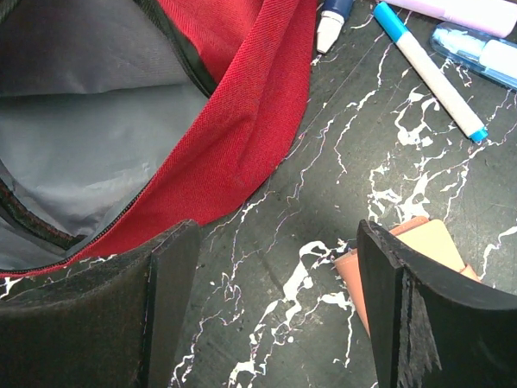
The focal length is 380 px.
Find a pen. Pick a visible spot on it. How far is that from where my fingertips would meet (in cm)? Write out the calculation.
Where the fingertips would meet: at (276, 228), depth: about 14.9 cm
Pen: at (444, 90), depth: about 26.4 cm
Ahead = object depth - fingertip depth = 26.4 - 14.9 = 11.5 cm
Right of the fingertips: about 11.3 cm
Down from the fingertips: about -8.4 cm
Straight-line distance = sqrt(ahead^2 + right^2 + down^2) = sqrt(11.5^2 + 11.3^2 + (-8.4)^2) = 18.2 cm
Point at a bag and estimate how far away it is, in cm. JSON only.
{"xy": [118, 80], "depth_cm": 25.7}
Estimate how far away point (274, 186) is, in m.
0.285
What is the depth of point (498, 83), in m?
0.264
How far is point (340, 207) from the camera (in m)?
0.275
